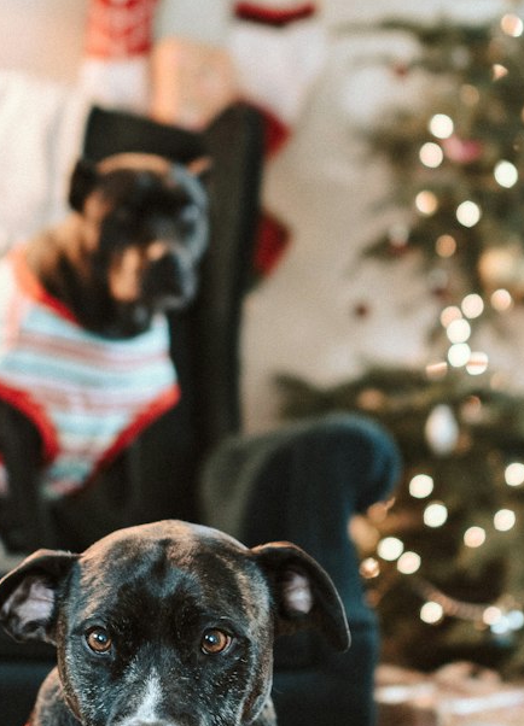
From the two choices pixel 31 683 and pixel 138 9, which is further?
pixel 138 9

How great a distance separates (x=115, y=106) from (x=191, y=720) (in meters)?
2.26

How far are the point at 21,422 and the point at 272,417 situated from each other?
1.31 meters

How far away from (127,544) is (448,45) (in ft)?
7.18

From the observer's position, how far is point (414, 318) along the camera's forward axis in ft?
13.0

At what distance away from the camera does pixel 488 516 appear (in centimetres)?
320

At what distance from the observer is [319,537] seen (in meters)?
2.35

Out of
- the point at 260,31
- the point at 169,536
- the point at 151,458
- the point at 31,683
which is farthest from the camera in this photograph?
the point at 260,31

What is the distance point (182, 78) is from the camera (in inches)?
138

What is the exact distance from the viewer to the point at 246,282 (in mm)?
3166

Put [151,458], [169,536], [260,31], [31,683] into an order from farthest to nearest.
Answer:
1. [260,31]
2. [151,458]
3. [31,683]
4. [169,536]

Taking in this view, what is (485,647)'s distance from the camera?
3317mm

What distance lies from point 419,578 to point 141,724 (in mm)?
2018

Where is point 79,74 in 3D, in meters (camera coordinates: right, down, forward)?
(-0.40, -0.63, 3.59)

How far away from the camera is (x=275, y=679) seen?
2246mm

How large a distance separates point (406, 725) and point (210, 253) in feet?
3.32

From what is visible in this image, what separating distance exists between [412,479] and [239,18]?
1130mm

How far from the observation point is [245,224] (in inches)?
123

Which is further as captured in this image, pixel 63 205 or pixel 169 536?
pixel 63 205

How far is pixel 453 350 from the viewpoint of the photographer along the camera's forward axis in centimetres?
342

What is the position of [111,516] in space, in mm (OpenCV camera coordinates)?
(-269, 276, 2911)

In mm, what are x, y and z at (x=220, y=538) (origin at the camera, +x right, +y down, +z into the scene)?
(-38, 161, 1488)

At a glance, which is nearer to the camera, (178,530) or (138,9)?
(178,530)
